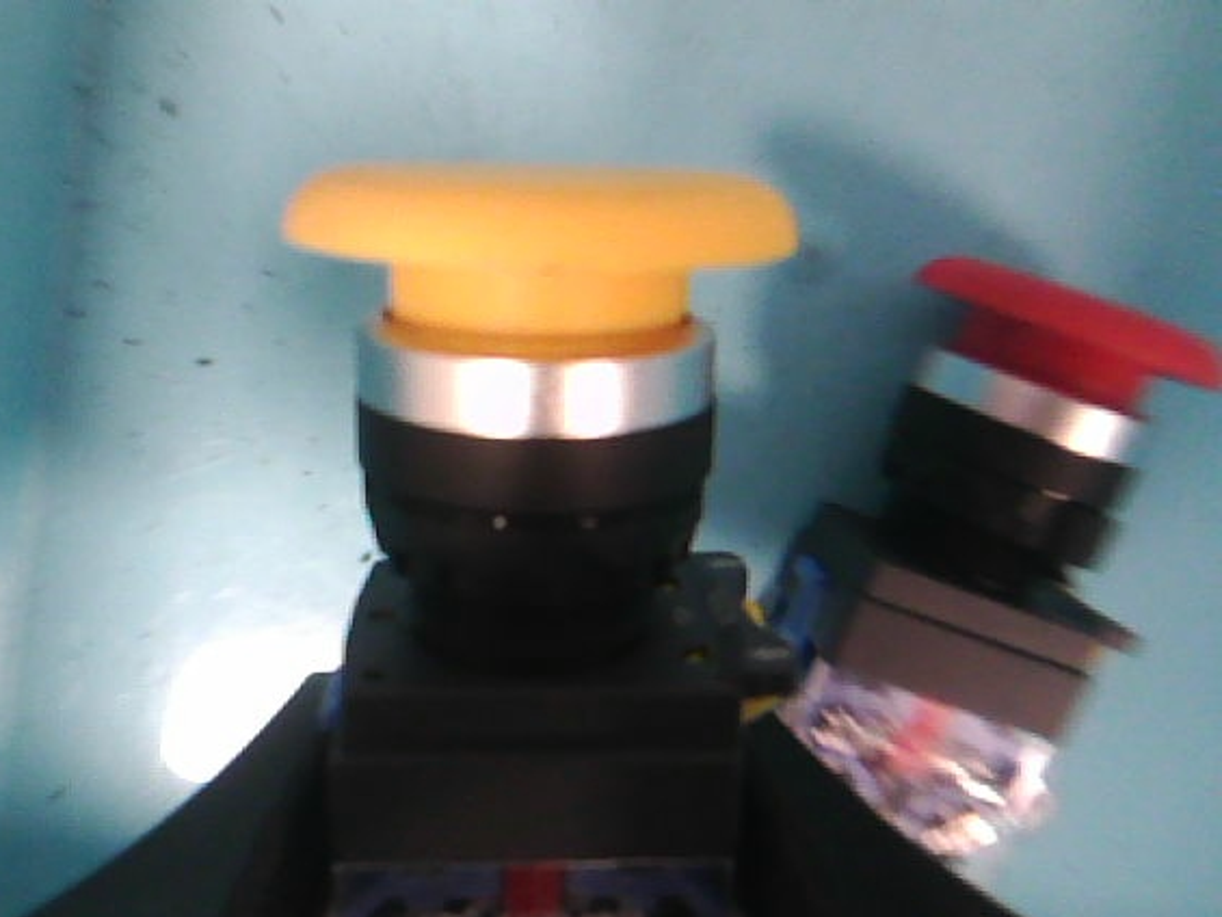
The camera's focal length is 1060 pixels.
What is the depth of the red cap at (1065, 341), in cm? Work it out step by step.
Actual size ~ 1.2 cm
Endpoints: (1049, 386), (1083, 292)
Size in the image = sqrt((1083 - 1049)**2 + (386 - 292)**2) = 100 px
Depth = focal length * actual size / size in the image = 1060 * 1.2 / 100 = 12.7 cm
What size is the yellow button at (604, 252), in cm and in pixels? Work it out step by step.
Actual size ~ 3.8 cm
Endpoints: (301, 246), (783, 256)
Size in the image = sqrt((783 - 301)**2 + (256 - 246)**2) = 482 px
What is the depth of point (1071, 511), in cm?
13.5
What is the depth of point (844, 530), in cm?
14.4
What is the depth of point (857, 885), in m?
0.075
